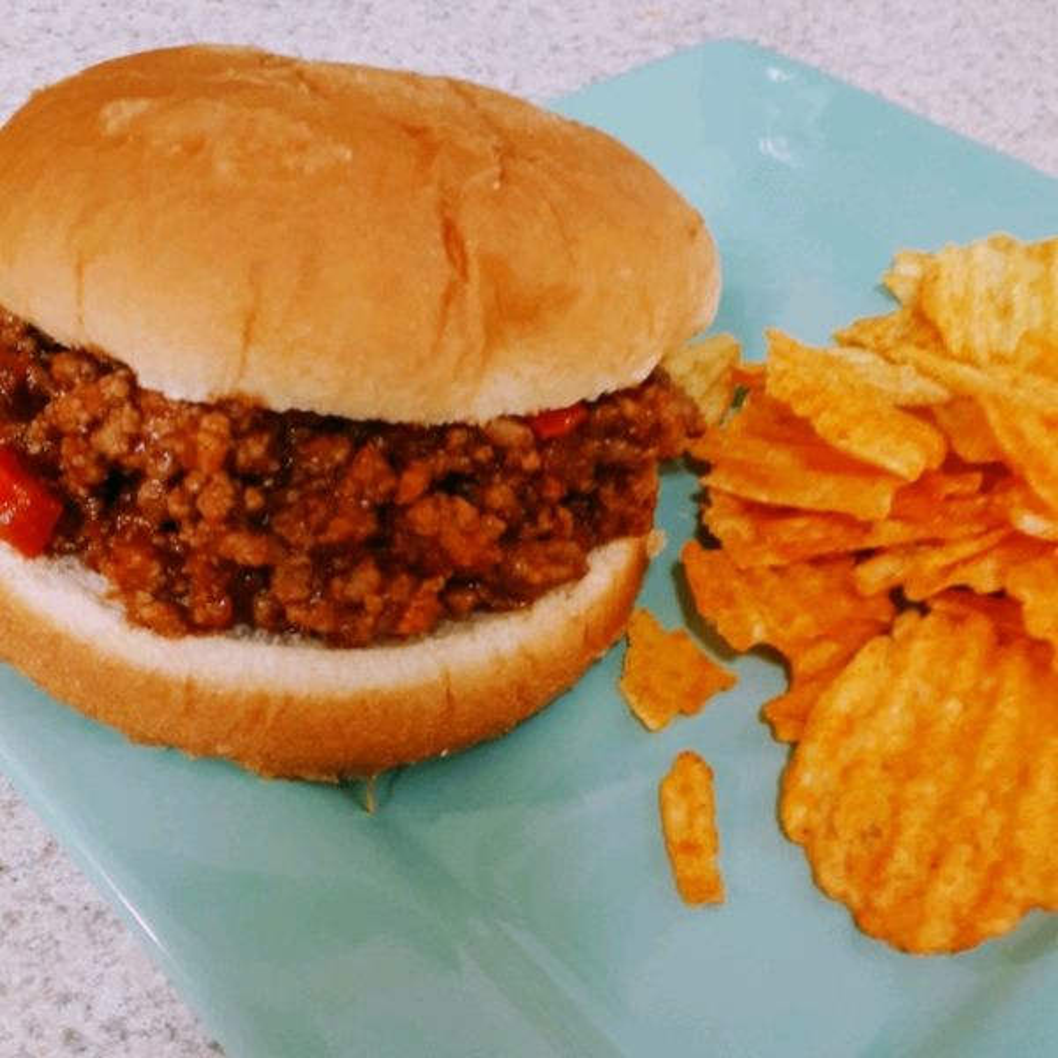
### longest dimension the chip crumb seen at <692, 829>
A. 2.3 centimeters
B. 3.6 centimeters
A.

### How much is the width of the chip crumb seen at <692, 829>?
0.8 centimeters

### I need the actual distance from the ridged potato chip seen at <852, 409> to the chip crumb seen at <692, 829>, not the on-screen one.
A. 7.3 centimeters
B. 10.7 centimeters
A.

